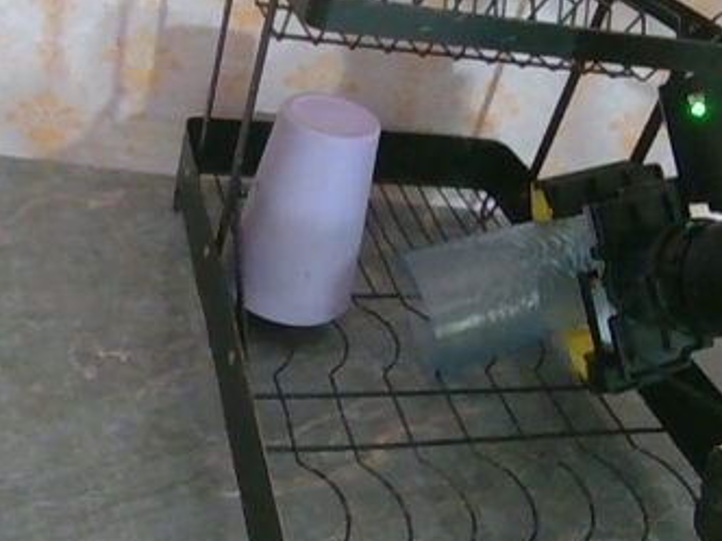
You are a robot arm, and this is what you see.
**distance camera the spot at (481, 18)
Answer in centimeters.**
The depth is 41.5 cm.

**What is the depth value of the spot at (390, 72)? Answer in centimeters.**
68.1 cm or so.

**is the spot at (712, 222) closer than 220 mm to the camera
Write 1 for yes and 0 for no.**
0

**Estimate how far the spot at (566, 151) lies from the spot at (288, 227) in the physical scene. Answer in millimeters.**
345 mm or so.

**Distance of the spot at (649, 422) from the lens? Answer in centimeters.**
That's 56.8 cm.

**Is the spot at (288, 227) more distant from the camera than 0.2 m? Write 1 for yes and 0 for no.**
1

